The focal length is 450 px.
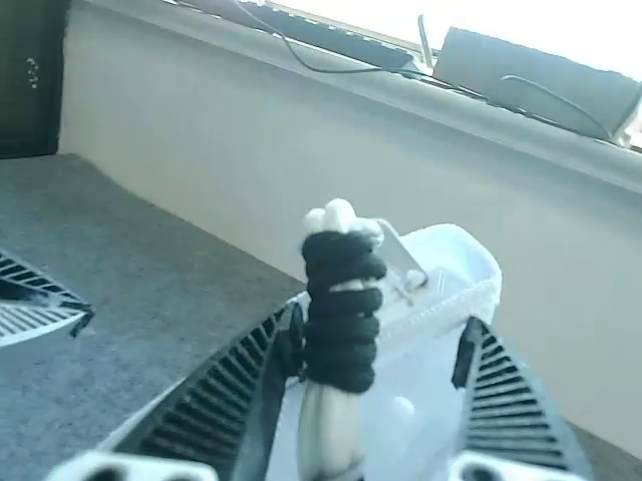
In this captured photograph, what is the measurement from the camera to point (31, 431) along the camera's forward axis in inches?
9.26

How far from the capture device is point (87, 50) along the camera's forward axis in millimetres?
580

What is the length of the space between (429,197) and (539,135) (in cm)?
11.8

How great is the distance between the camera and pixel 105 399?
0.875ft

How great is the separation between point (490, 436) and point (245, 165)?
0.500 meters

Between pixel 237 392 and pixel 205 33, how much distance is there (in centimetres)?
49.9

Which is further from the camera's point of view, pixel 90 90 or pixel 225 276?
pixel 90 90

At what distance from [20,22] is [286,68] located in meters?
0.350

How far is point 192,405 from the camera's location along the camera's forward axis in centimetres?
8.7

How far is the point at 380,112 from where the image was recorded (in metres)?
0.458

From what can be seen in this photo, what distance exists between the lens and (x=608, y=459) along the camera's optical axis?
15.15 inches

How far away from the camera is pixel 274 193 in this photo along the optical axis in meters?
0.548

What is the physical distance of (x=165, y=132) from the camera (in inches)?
22.83

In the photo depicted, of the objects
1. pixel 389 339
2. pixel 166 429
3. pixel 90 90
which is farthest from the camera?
pixel 90 90

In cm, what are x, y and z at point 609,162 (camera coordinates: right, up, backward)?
(22.8, 6.5, -37.5)

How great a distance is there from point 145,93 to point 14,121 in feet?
0.549

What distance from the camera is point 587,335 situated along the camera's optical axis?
1.504ft

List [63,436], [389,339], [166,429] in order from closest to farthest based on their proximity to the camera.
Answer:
[166,429] → [389,339] → [63,436]

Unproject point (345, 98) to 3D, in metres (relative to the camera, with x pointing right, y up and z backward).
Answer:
(0.013, 0.147, -0.467)

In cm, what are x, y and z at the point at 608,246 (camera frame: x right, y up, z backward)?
(25.5, -0.5, -42.1)

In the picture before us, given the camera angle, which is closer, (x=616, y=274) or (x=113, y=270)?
(x=113, y=270)

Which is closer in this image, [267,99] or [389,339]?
[389,339]

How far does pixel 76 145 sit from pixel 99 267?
374 mm
